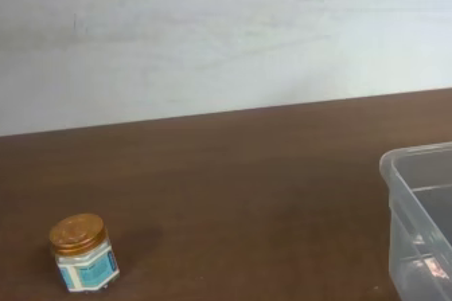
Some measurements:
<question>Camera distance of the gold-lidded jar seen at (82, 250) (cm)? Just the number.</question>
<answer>31.0</answer>
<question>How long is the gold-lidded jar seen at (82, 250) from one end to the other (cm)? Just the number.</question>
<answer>5.7</answer>
